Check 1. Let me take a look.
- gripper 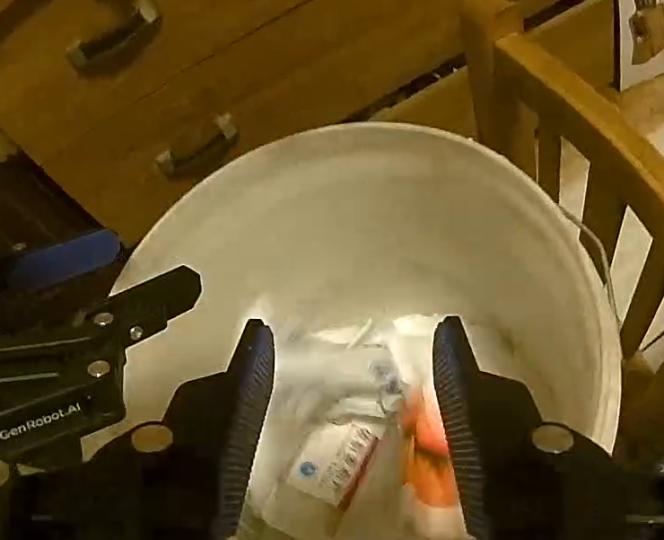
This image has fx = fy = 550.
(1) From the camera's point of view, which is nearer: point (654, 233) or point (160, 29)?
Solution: Point (654, 233)
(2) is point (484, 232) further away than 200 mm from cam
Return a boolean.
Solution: True
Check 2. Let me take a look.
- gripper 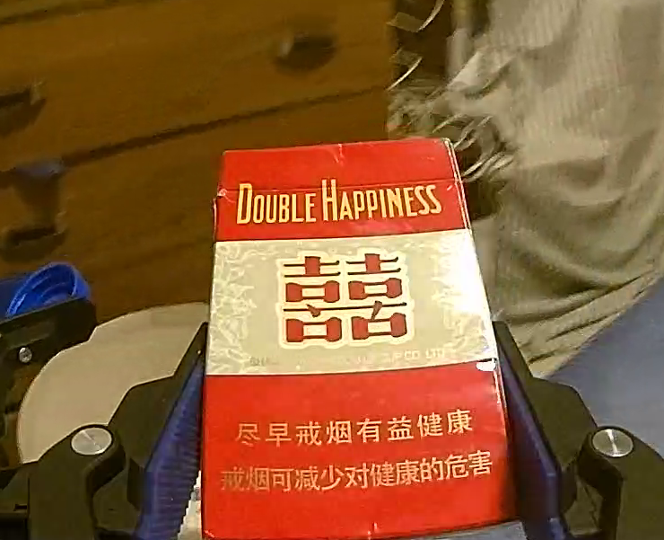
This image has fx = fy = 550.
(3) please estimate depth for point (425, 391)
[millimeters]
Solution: ~99 mm
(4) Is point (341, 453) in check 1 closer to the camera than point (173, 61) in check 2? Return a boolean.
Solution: True
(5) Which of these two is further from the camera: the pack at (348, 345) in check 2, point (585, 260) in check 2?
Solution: Point (585, 260) in check 2
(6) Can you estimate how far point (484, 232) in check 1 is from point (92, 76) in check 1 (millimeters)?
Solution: ~440 mm
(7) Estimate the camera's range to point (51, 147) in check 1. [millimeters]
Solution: ~551 mm
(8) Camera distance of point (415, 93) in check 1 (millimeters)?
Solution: ~700 mm
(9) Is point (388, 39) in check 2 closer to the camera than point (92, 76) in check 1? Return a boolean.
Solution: False
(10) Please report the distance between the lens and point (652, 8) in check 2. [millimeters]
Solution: ~1189 mm
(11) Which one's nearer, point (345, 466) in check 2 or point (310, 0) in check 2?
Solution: Point (345, 466) in check 2
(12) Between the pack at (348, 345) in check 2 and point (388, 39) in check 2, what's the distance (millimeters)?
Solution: ~806 mm
